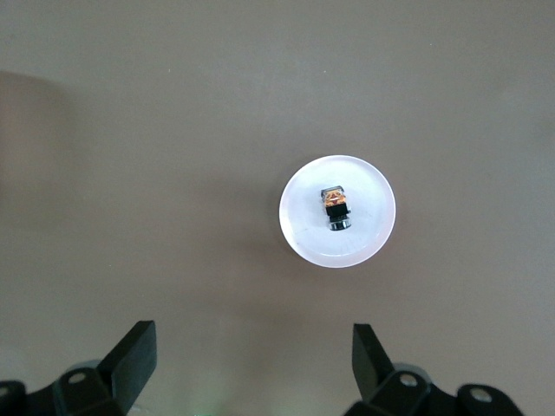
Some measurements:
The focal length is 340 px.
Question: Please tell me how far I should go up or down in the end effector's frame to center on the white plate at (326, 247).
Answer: down by 50 mm

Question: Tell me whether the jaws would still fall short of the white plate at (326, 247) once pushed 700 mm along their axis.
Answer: no

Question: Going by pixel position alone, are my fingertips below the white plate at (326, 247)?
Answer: yes

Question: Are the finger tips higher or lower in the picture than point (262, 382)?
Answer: higher

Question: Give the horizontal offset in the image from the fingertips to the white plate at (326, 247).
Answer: right by 93 mm

